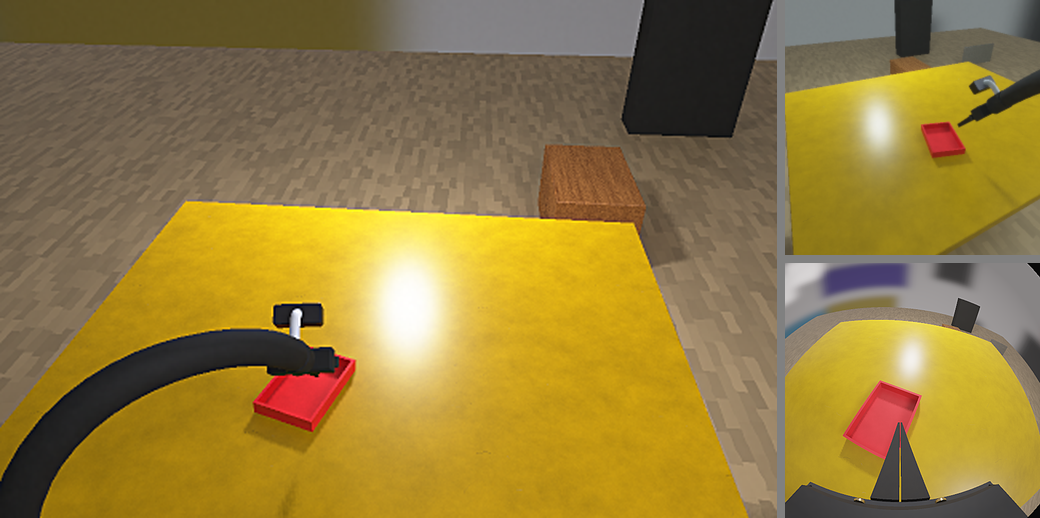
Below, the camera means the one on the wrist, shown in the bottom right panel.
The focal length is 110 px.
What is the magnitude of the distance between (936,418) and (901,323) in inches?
23.32

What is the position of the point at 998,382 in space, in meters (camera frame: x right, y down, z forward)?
(0.377, -0.032, 0.392)

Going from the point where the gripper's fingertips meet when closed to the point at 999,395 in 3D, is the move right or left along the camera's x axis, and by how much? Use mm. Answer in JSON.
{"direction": "right", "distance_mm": 357}

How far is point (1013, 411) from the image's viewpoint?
31.1cm

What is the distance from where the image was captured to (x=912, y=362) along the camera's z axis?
37.3cm

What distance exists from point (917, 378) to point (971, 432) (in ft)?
0.693

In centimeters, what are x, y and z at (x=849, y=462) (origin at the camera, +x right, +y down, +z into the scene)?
(-12.2, 14.5, 16.8)

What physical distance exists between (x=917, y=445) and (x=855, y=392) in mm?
203

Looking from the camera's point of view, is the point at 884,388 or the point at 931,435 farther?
the point at 884,388

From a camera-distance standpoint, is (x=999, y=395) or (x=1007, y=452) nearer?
(x=1007, y=452)

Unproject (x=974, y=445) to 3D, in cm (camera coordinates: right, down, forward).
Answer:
(15.7, 13.2, 22.7)

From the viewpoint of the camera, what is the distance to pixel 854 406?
24.6cm

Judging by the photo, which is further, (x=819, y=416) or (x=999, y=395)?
(x=999, y=395)

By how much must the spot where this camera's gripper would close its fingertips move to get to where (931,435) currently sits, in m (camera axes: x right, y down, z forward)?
(0.062, 0.047, 0.076)

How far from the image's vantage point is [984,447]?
22.5 cm

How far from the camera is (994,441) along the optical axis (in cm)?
23.6

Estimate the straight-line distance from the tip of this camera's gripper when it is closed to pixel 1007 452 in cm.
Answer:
33.7

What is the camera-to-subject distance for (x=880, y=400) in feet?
0.871

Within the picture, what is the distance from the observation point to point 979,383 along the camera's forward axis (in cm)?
36.3

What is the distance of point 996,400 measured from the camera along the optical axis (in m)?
0.328

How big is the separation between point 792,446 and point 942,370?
19.96 inches

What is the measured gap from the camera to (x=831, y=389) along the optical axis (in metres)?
0.264

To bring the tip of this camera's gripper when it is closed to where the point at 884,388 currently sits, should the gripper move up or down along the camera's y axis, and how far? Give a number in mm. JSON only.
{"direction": "up", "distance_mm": 58}

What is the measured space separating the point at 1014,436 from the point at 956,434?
246mm

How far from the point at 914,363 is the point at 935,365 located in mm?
73
